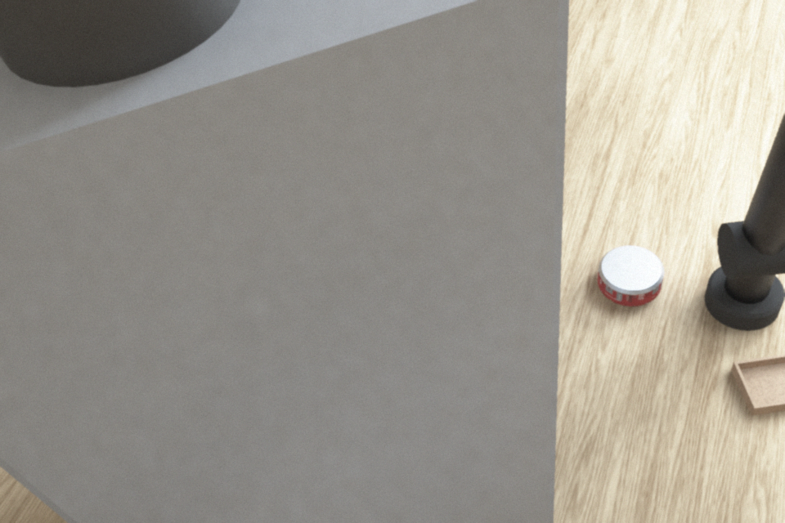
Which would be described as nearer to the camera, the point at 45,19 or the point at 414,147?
the point at 45,19

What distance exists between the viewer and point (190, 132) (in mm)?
307

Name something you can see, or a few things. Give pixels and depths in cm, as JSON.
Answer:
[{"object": "can", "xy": [630, 275], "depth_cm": 102.8}]

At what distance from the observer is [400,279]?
0.41 meters

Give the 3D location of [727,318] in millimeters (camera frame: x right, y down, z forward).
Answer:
(426, 72, 982)

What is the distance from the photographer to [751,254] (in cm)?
89.9

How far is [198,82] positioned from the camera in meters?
0.30

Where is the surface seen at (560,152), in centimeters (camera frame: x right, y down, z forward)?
(8.4, -5.5, 38.8)

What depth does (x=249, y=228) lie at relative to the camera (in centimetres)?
35.3

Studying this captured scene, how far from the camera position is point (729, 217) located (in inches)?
43.76

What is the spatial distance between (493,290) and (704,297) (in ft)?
2.23

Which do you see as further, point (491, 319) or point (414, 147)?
point (491, 319)

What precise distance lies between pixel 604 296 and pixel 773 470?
0.30 m

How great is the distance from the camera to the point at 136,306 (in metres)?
0.37

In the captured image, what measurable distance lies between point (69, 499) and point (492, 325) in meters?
0.27

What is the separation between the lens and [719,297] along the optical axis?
0.99 m

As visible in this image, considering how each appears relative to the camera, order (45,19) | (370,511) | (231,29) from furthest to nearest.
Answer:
1. (370,511)
2. (231,29)
3. (45,19)

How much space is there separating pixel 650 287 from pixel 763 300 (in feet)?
0.45
